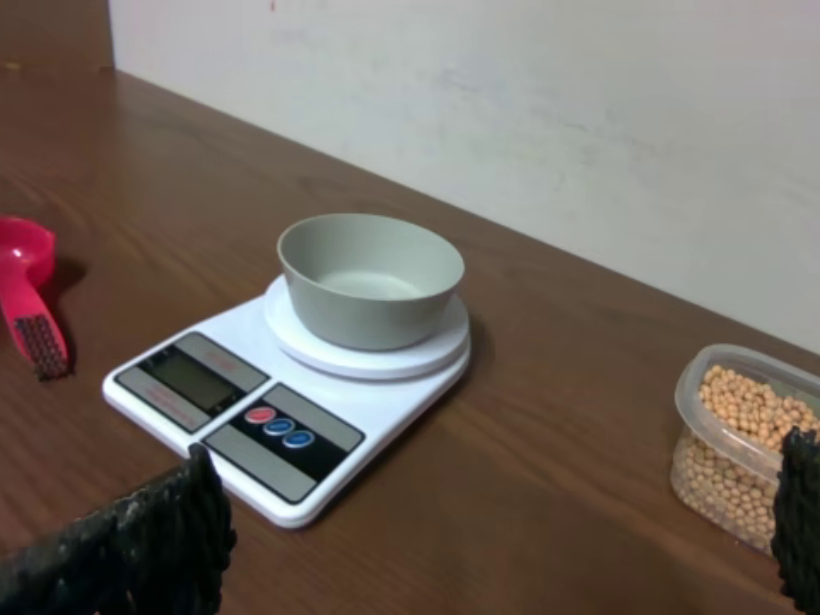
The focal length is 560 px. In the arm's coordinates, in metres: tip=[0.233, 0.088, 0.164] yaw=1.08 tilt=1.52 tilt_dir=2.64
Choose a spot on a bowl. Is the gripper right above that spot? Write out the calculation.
Bowl: pixel (371, 270)
Spot straight below the gripper: below the picture
Error right in the picture ≈ -0.070 m
Error up in the picture ≈ 0.312 m
Picture right, in the arm's axes = (cos(yaw), sin(yaw)) = (cos(1.08), sin(1.08)) = (0.471, 0.882)
Picture up, in the arm's axes = (-sin(yaw), cos(yaw)) = (-0.882, 0.471)
Move = error right × picture right + error up × picture up = -0.070 × (0.471, 0.882) + 0.312 × (-0.882, 0.471) = (-0.308, 0.085) m
New position = tip + move = (0.233, 0.088) + (-0.308, 0.085) = (-0.075, 0.173) m
Distance to move = √((-0.308)² + 0.085²) = 0.320 m
Lined up (within 0.02 m)? 0.320 ≥ 0.02, so no
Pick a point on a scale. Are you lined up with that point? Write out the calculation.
Scale: pixel (296, 404)
Spot straight below the gripper: below the picture
Error right in the picture ≈ -0.086 m
Error up in the picture ≈ 0.189 m
Picture right, in the arm's axes = (cos(yaw), sin(yaw)) = (cos(1.08), sin(1.08)) = (0.471, 0.882)
Picture up, in the arm's axes = (-sin(yaw), cos(yaw)) = (-0.882, 0.471)
Move = error right × picture right + error up × picture up = -0.086 × (0.471, 0.882) + 0.189 × (-0.882, 0.471) = (-0.207, 0.013) m
New position = tip + move = (0.233, 0.088) + (-0.207, 0.013) = (0.026, 0.101) m
Distance to move = √((-0.207)² + 0.013²) = 0.207 m
Lined up (within 0.02 m)? 0.207 ≥ 0.02, so no
